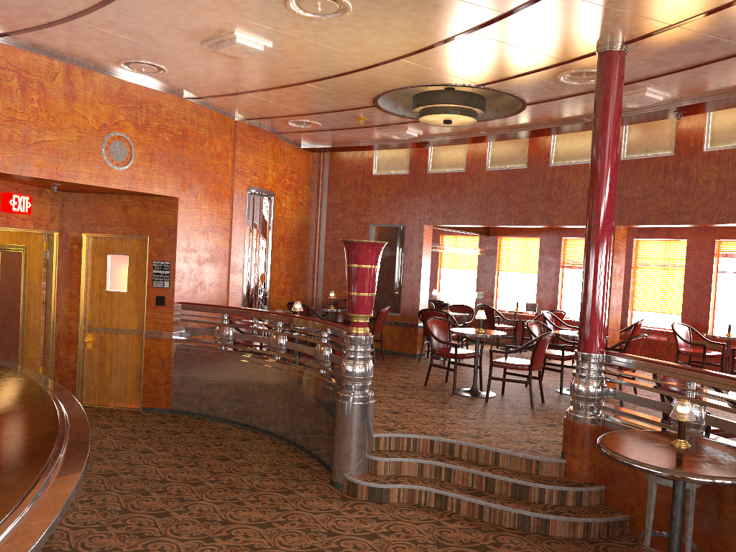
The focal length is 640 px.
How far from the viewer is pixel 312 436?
5.97 meters

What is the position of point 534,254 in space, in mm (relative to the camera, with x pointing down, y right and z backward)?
(-564, 3050, -11681)

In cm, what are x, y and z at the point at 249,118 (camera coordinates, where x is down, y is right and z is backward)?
(-215, -153, -821)

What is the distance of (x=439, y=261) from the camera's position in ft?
34.7

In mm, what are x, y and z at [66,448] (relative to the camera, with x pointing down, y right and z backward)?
(678, -1246, -2634)

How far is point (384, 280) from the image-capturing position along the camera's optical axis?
10.2 metres

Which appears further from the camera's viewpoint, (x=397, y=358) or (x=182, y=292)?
(x=397, y=358)

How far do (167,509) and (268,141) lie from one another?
5.51m

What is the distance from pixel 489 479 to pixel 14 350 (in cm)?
558

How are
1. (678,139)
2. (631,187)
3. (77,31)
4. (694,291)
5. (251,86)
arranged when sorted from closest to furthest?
(77,31), (251,86), (678,139), (631,187), (694,291)

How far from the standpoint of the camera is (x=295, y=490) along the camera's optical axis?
5.09m

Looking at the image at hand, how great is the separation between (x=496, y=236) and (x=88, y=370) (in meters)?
7.55

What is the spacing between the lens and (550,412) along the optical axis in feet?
21.6

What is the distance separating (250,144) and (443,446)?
4.91 meters

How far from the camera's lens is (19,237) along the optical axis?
23.7 feet

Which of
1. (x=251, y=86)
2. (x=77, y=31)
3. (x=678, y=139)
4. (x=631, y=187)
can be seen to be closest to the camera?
(x=77, y=31)

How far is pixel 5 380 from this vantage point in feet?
12.3

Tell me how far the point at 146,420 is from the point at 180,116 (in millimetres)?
3360

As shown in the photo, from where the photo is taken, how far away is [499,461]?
16.9ft

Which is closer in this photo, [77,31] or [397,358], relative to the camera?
[77,31]

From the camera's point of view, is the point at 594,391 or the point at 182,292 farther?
the point at 182,292

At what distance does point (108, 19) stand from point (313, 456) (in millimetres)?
4067

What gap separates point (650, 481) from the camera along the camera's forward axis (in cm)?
389
